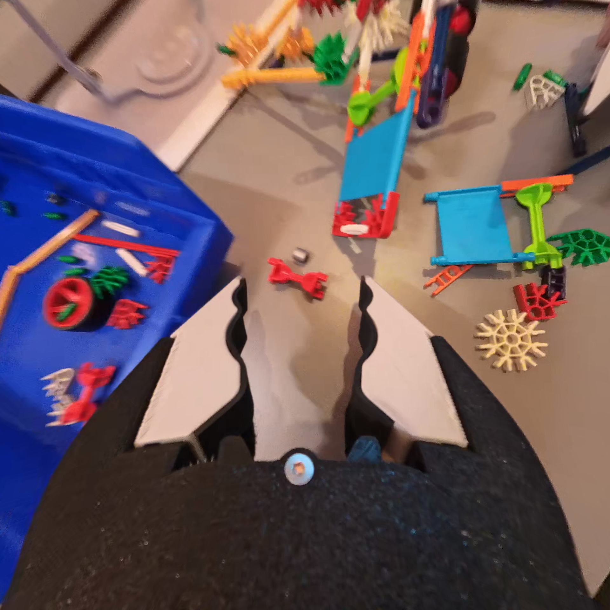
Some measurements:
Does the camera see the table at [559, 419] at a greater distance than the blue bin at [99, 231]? No
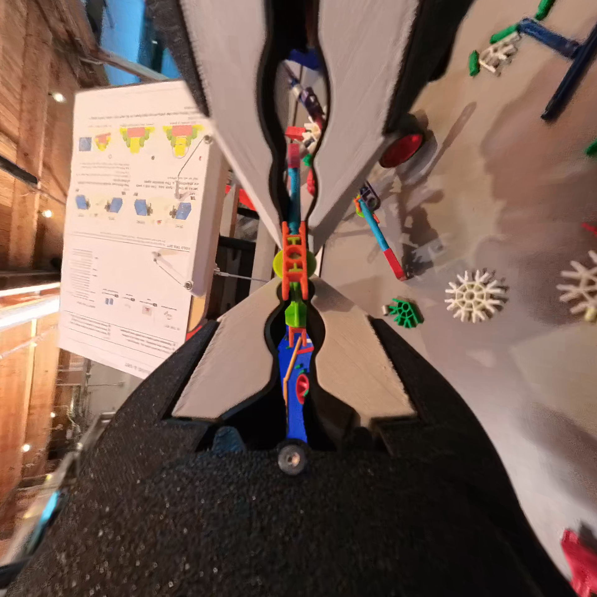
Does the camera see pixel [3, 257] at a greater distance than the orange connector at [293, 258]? Yes
